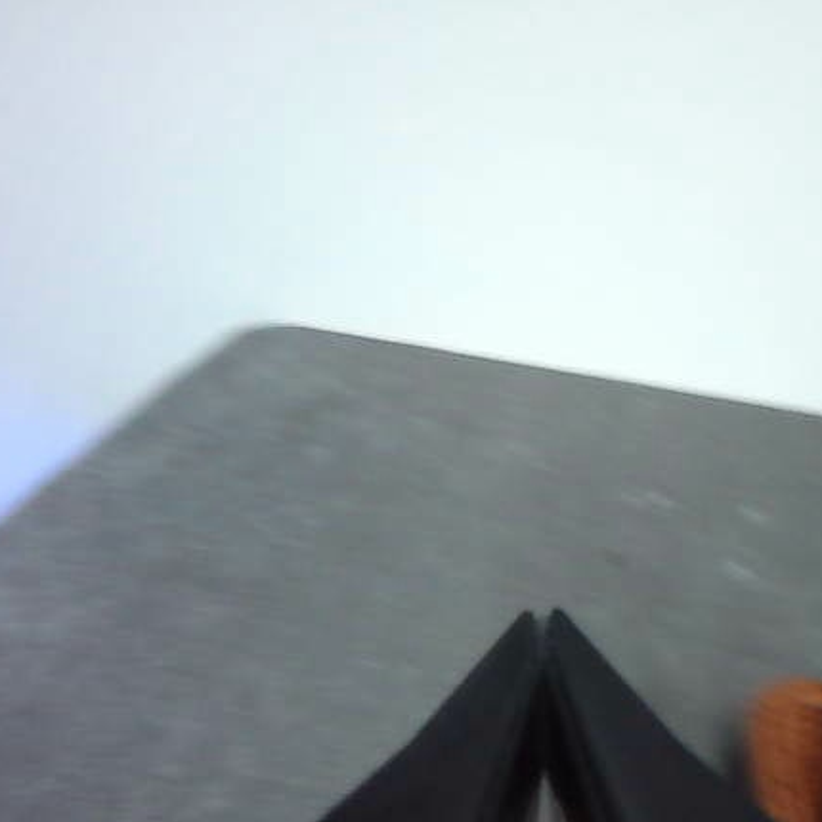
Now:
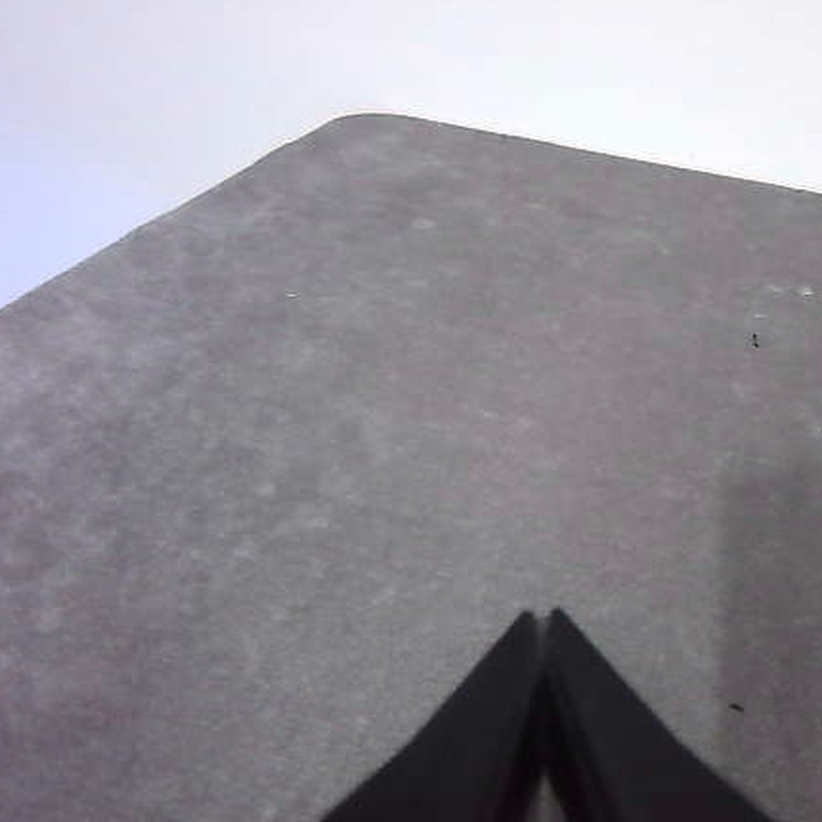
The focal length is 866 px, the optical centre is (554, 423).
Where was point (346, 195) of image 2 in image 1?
[245, 424]
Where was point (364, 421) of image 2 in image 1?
[262, 684]
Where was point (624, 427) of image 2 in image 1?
hidden
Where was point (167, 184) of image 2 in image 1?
[66, 388]
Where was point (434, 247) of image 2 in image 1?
[328, 478]
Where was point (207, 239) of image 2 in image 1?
[112, 488]
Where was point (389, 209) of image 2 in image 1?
[285, 437]
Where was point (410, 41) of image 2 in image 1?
[304, 265]
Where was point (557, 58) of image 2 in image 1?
[438, 280]
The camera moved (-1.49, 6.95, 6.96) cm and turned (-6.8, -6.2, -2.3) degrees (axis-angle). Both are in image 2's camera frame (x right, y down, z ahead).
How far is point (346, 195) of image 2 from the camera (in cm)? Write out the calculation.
In image 1: (245, 424)
Lens distortion: small
Corrected for the turn = (245, 424) rotated by (6.8, 6.2, 2.3) degrees = (347, 312)
Disparity in y = 312 - 195 = 117 px
Pixels from centre = 312 - 423 = -111 px
Depth = (focal length * move down - pixels from centre * move ahead) / disparity = (866 * 6.95 - (-111) * 6.96) / 117 = (6018.7 - (-772.56)) / 117 = 6791.26 / 117 = 58.0 cm
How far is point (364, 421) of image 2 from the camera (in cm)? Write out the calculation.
In image 1: (262, 684)
Lens distortion: small
Corrected for the turn = (262, 684) rotated by (6.8, 6.2, 2.3) degrees = (362, 560)
Disparity in y = 560 - 421 = 139 px
Pixels from centre = 560 - 423 = 137 px
Depth = (focal length * move down - pixels from centre * move ahead) / disparity = (866 * 6.95 - 137 * 6.96) / 139 = (6018.7 - 953.52) / 139 = 5065.18 / 139 = 36.4 cm
